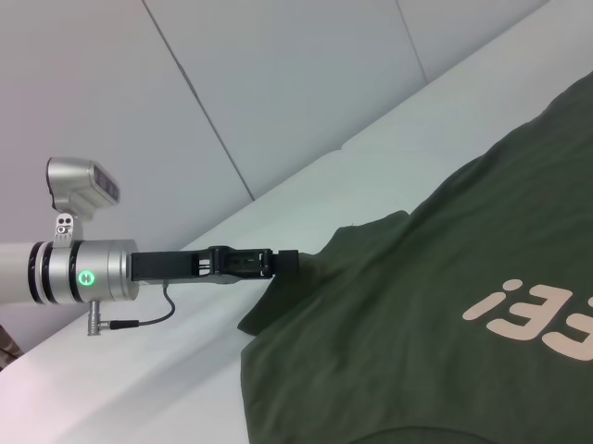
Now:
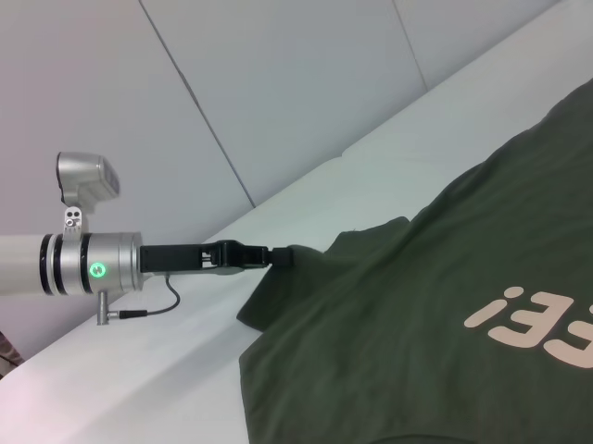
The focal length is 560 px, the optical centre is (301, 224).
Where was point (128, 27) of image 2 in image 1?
[126, 20]
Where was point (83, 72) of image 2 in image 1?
[82, 65]
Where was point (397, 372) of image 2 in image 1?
[395, 365]
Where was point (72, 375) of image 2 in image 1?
[72, 368]
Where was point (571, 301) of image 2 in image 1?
[569, 293]
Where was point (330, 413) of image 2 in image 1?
[328, 405]
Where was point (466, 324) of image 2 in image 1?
[465, 316]
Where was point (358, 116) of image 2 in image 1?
[357, 109]
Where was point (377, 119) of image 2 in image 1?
[377, 113]
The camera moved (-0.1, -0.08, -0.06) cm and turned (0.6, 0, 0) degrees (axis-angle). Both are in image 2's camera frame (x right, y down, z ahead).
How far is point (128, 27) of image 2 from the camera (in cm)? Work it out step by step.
Same point in image 1: (126, 20)
Lens distortion: small
Corrected for the turn = (126, 20) rotated by (-0.6, 0, 0) degrees = (127, 27)
Parallax in x = 127 − 128 = -1 px, too small to triangulate
Estimated depth ≈ 77.6 cm
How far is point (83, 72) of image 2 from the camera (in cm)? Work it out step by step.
Same point in image 1: (82, 65)
Lens distortion: small
Corrected for the turn = (82, 65) rotated by (-0.6, 0, 0) degrees = (83, 71)
Parallax in y = 71 − 72 = -1 px, too small to triangulate
Estimated depth ≈ 76.1 cm
